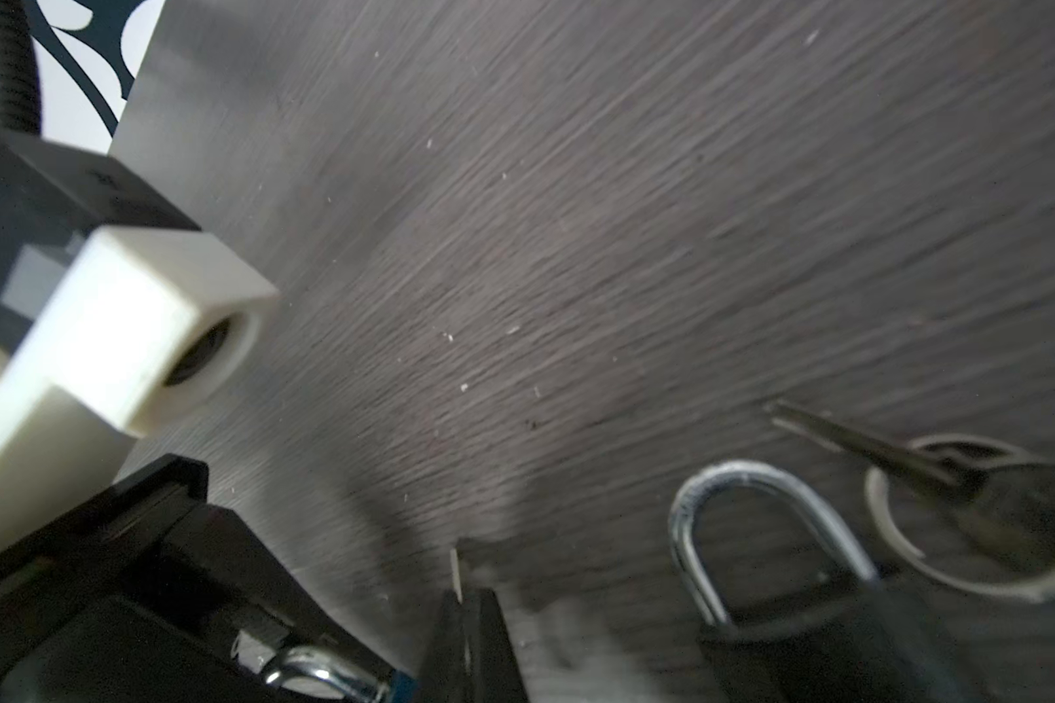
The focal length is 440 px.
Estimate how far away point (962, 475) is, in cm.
6.2
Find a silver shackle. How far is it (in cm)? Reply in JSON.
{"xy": [725, 476], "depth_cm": 8.1}
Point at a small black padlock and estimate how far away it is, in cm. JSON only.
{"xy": [839, 666], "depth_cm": 6.4}
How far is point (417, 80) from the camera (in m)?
0.142
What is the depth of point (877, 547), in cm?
6.9
